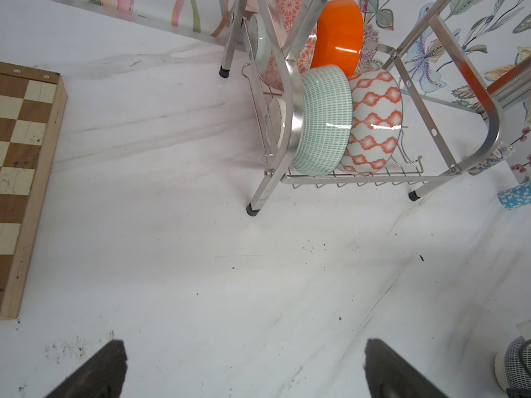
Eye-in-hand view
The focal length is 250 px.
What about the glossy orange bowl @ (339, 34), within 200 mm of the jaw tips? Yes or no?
no

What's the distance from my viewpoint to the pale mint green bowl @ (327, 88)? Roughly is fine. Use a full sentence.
The camera is separated from the pale mint green bowl @ (327, 88) by 230 mm.

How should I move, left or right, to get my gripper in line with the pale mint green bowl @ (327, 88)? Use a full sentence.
Compared with the jaws, the pale mint green bowl @ (327, 88) is off to the right.

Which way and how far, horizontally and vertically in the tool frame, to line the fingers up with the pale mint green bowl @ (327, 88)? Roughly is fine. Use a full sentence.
The in-plane displacement from the gripper axis to the pale mint green bowl @ (327, 88) amounts to 75 mm right and 83 mm up.

